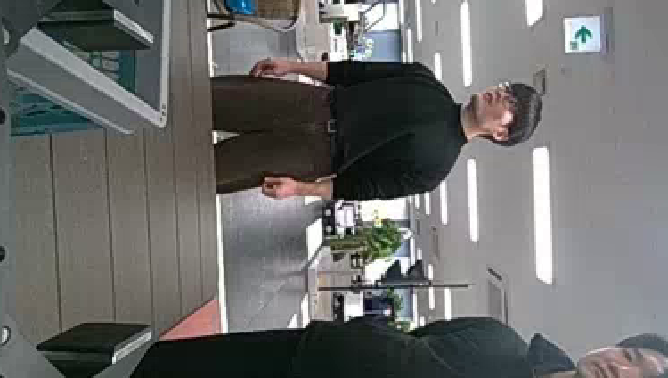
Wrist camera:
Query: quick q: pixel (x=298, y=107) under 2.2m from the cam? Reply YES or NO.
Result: YES
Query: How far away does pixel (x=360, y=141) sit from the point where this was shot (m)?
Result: 1.35m
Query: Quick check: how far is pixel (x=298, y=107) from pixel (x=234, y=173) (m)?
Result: 0.33m
